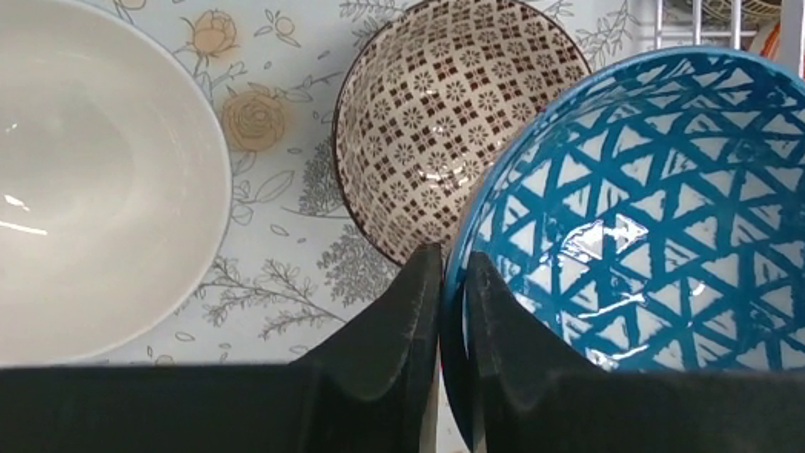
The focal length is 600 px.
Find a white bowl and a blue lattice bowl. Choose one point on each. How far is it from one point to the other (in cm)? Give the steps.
White bowl: at (105, 158), depth ~ 23.6 cm
Blue lattice bowl: at (681, 217), depth ~ 18.1 cm
Difference in the image plane ~ 20.8 cm
Depth difference = 23.6 - 18.1 = 5.5 cm
Total distance = sqrt(difference in the image plane**2 + depth difference**2) = sqrt(20.8**2 + 5.5**2) = 21.5 cm
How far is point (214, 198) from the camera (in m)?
0.207
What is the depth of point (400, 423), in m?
0.068
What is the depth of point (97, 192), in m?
0.240
